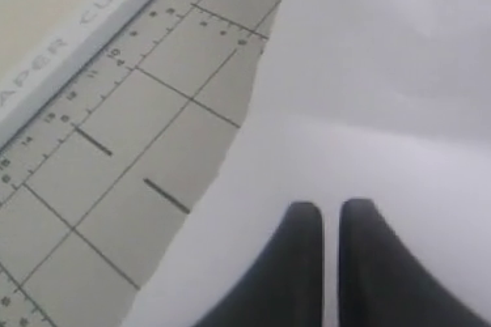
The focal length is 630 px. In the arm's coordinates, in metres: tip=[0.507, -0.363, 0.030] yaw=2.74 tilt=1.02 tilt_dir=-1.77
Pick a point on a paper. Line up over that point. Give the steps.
Paper: pixel (447, 77)
Going straight down, the gripper lands at: (356, 298)
Error right in the picture: about 0.027 m
Error up in the picture: about 0.056 m
Picture right, in the arm's axes = (cos(yaw), sin(yaw)) = (cos(2.74), sin(2.74)) = (-0.920, 0.391)
Picture up, in the arm's axes = (-sin(yaw), cos(yaw)) = (-0.391, -0.920)
Move = error right * picture right + error up * picture up = 0.027 * (-0.920, 0.391) + 0.056 * (-0.391, -0.920) = (-0.047, -0.041) m
Target = tip + move = (0.507, -0.363) + (-0.047, -0.041) = (0.460, -0.404) m
Distance to move = sqrt((-0.047)^2 + (-0.041)^2) = 0.062 m
Lined up already (within 0.02 m)? 0.062 >= 0.02, so no
